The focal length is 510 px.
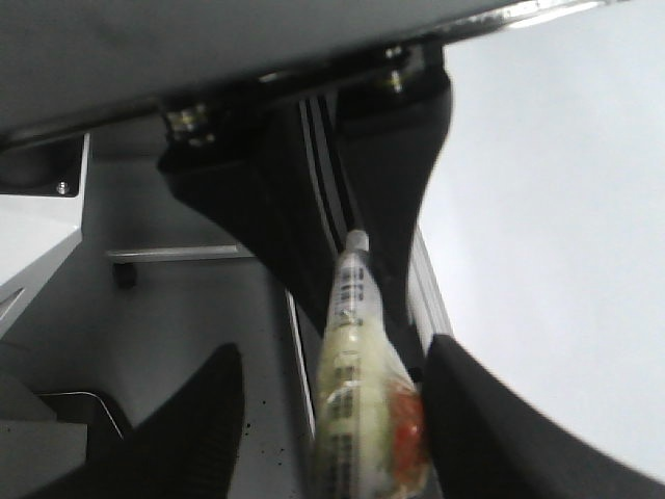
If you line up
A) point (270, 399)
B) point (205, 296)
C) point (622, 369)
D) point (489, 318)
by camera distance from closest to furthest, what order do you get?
point (622, 369), point (489, 318), point (270, 399), point (205, 296)

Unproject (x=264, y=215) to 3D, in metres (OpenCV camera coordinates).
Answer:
(-0.015, -0.005, 0.108)

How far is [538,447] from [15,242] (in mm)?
412

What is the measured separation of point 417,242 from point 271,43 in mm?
269

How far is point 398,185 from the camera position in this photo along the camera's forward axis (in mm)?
106

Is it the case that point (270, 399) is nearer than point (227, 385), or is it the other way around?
point (227, 385)

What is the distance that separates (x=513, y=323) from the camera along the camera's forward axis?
30.4 cm

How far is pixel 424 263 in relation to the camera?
336 millimetres

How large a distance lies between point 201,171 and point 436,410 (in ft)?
0.221

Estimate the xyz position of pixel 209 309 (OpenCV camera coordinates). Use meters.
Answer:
(-0.300, 0.167, 1.202)

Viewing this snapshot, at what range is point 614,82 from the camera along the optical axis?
0.332 m

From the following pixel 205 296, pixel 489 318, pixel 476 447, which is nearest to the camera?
pixel 476 447

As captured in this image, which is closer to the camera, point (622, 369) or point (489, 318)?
point (622, 369)

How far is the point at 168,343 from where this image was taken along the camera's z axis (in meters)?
1.140

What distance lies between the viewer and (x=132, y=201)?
1286 mm

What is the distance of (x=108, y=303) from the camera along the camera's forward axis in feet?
3.766

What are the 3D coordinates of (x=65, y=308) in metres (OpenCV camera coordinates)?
(-0.590, 0.152, 1.118)

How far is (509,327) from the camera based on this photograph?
0.304 m

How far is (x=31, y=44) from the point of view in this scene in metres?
0.078

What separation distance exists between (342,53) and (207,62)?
23 millimetres

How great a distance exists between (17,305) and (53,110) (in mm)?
389

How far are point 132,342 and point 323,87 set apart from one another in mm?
1146

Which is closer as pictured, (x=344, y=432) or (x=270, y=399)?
(x=344, y=432)
